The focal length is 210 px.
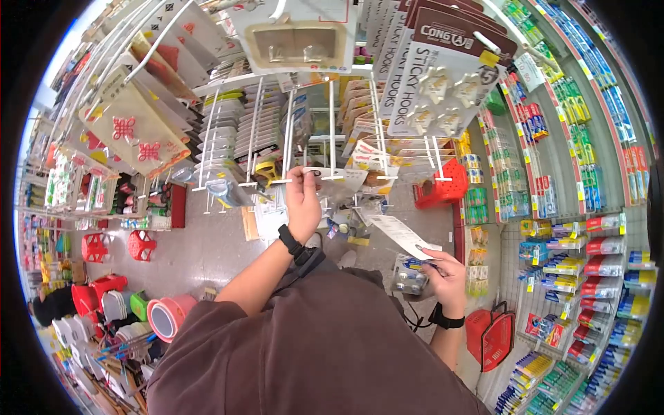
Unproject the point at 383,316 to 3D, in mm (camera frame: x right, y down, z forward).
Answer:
(73, 171, 318)

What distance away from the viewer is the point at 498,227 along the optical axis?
4.655 ft

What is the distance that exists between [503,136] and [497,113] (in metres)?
0.346

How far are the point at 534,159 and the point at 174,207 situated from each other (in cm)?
247.3

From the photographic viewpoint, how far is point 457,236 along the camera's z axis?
59.91 inches

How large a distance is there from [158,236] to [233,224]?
955 mm

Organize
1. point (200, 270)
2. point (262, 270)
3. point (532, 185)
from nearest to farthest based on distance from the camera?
point (262, 270) < point (532, 185) < point (200, 270)

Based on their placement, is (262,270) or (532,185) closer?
(262,270)

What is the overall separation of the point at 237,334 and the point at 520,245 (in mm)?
1468

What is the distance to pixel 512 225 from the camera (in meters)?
1.277

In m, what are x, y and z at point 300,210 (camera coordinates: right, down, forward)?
(-0.071, -0.004, 0.389)

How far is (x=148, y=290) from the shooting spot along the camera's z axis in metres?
1.387

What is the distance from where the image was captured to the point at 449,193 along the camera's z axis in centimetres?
130.3

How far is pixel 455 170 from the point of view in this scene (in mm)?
1278

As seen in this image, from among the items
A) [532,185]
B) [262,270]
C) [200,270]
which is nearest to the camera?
[262,270]

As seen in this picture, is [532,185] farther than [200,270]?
No

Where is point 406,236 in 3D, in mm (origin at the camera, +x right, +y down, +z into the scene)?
(150, 53, 461)

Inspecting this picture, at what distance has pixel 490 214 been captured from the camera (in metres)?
1.342

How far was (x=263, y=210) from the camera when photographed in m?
1.195

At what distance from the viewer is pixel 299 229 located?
391mm

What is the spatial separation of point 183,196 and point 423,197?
1.922 m

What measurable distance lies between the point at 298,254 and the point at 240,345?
22.1 cm
